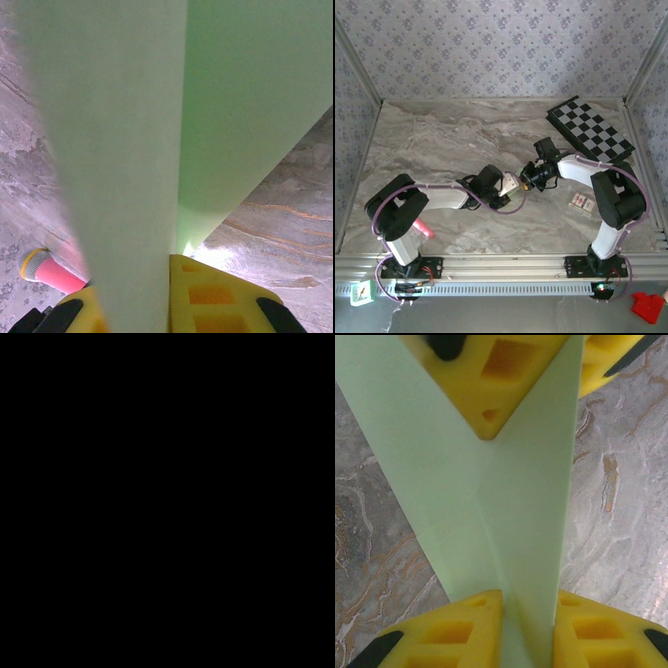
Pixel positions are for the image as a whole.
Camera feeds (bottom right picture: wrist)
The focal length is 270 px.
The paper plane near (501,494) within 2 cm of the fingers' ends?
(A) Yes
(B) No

B

